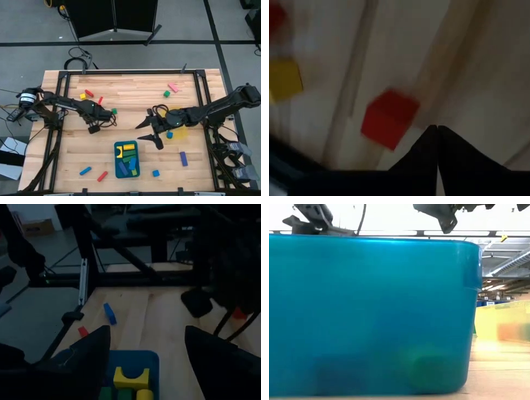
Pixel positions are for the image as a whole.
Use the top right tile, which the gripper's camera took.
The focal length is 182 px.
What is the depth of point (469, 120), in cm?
13.8
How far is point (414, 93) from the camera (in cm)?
14.4
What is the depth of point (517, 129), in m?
0.13
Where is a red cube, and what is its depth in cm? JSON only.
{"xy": [388, 117], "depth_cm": 12.4}
